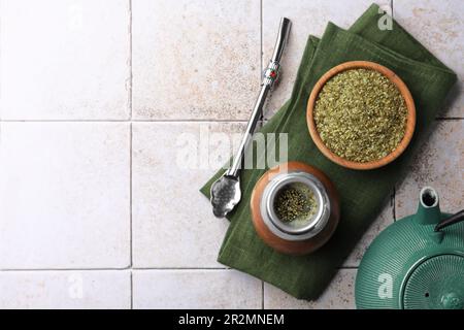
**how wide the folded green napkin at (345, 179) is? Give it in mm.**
127 mm.

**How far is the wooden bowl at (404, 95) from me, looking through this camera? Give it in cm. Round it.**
79 cm.

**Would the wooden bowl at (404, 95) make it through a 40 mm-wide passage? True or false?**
False.

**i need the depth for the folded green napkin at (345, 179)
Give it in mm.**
817 mm.

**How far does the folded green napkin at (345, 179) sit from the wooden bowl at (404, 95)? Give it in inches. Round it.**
4 in.

